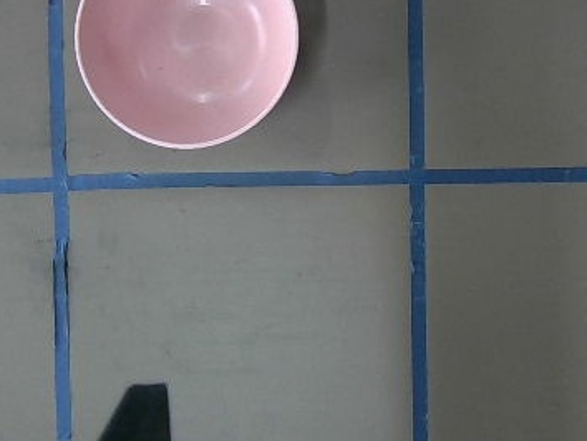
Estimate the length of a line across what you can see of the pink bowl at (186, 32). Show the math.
Real span ≈ 13.2 cm
Opposite edges: (81, 1), (290, 71)
Apparent span = √((290 - 81)² + (71 - 1)²) = 220 px
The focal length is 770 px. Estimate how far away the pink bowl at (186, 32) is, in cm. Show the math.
Distance = focal length × real span / apparent span = 770 × 13.2 / 220 = 46.2 cm
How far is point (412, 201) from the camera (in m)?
0.510
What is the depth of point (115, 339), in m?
0.518
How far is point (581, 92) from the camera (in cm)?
50.5
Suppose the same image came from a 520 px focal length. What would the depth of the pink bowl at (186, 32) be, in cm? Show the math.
Distance = focal length × real span / apparent span = 520 × 13.2 / 220 = 31.2 cm
